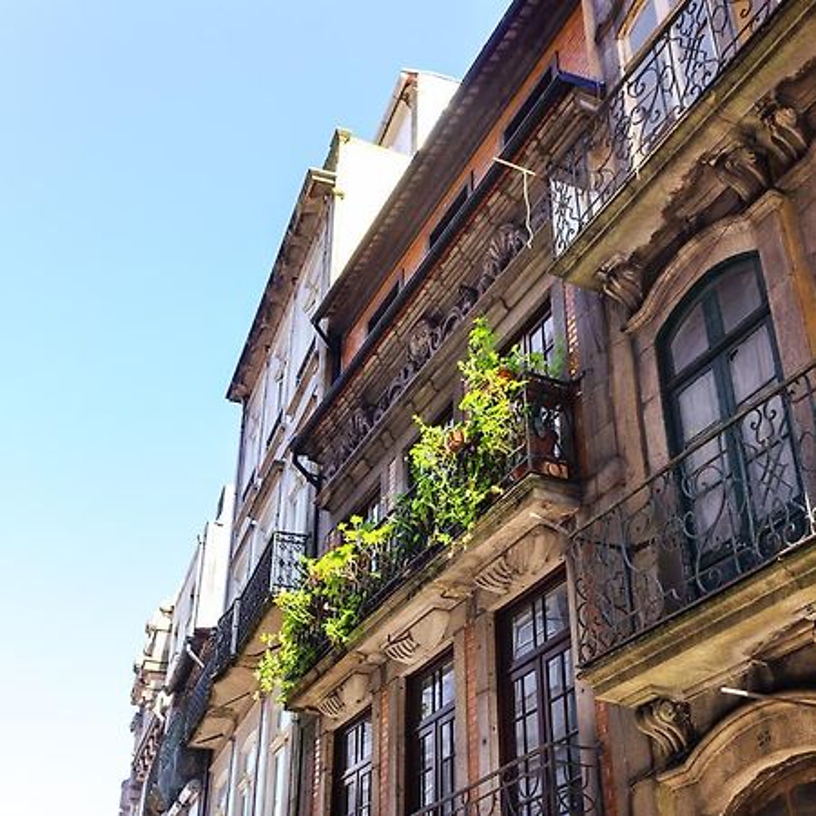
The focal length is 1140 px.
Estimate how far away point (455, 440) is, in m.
9.812
